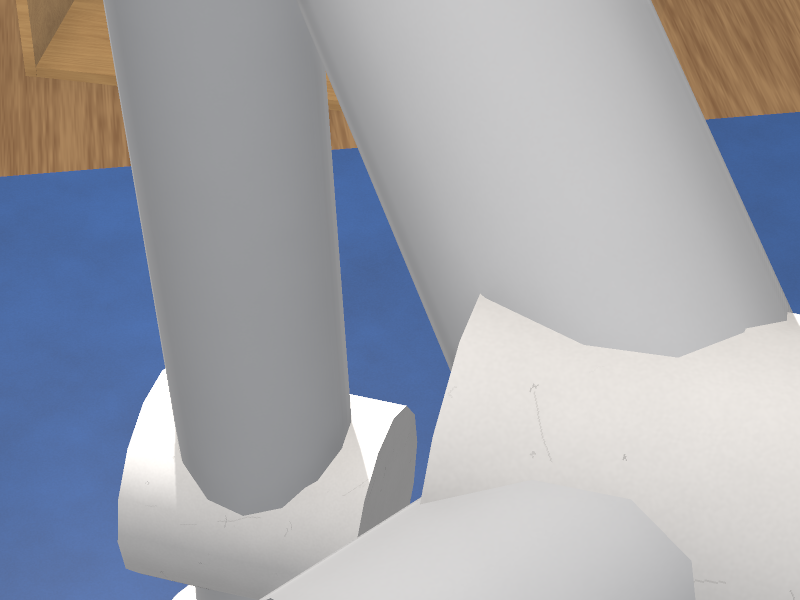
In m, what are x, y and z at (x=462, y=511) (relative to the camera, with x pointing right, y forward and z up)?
(0.009, 0.300, -0.030)

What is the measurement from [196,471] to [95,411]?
9.09 inches

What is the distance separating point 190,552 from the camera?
2.099 feet

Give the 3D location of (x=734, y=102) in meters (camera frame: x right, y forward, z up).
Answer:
(0.376, 2.374, 0.222)

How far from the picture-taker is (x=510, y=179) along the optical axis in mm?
317

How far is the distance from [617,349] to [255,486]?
0.322m

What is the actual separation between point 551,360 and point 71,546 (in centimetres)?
51.3

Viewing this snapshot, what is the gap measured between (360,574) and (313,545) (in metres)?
0.336

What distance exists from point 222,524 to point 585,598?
352 mm

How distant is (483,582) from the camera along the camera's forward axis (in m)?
0.288

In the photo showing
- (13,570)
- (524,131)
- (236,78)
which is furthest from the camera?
(13,570)

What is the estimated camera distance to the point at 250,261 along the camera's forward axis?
55.2 cm

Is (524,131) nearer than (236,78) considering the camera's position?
Yes

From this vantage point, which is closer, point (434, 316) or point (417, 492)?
point (434, 316)

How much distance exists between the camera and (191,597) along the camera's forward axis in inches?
28.64

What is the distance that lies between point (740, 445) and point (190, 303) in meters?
0.289

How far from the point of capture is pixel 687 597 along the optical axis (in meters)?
0.296

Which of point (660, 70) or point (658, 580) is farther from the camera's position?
point (660, 70)

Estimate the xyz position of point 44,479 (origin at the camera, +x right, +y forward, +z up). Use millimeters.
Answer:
(-138, 821, -70)

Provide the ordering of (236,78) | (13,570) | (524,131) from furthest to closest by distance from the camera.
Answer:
(13,570), (236,78), (524,131)

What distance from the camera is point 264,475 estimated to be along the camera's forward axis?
2.022 ft

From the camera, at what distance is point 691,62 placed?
95.90 inches

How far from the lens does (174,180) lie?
1.752 feet
